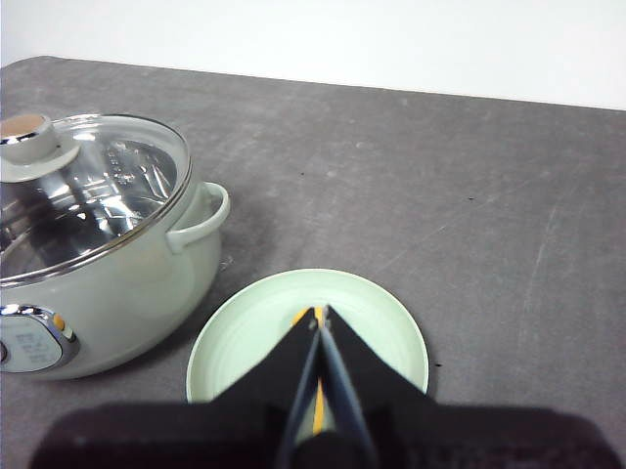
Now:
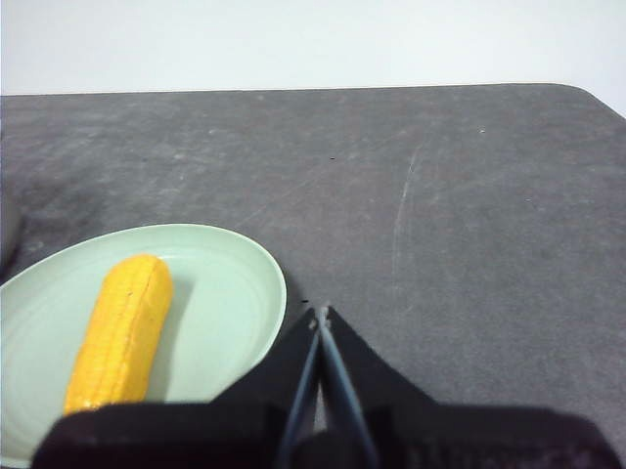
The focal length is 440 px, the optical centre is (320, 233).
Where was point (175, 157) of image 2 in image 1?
[328, 175]
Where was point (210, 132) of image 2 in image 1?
[357, 145]
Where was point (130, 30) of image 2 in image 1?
[292, 24]
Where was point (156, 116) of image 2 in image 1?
[309, 117]
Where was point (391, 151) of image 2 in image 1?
[531, 199]
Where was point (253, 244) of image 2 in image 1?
[401, 307]
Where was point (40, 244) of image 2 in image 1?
[230, 259]
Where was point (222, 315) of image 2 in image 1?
hidden
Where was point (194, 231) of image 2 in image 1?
[352, 279]
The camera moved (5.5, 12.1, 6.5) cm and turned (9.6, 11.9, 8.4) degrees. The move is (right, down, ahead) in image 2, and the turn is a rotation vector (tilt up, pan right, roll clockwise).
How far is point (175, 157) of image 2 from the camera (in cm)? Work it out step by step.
Same point in image 1: (328, 175)
Lens distortion: small
With the camera's turn undone = (328, 175) rotated by (-9.6, -11.9, -8.4) degrees = (233, 255)
Shift in y = 255 - 157 = 98 px
Pixels from centre = 255 - 233 = 22 px
Depth = (focal length × move down - pixels from centre × move ahead) / shift = (440 × 12.1 - 22 × 6.5) / 98 = (5324 - 143) / 98 = 5181 / 98 = 52.9 cm
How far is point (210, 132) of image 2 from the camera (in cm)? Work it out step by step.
Same point in image 1: (357, 145)
Lens distortion: small
With the camera's turn undone = (357, 145) rotated by (-9.6, -11.9, -8.4) degrees = (258, 222)
Shift in y = 222 - 132 = 90 px
Pixels from centre = 222 - 233 = -11 px
Depth = (focal length × move down - pixels from centre × move ahead) / shift = (440 × 12.1 - (-11) × 6.5) / 90 = (5324 - (-71.5)) / 90 = 5395.5 / 90 = 60.0 cm
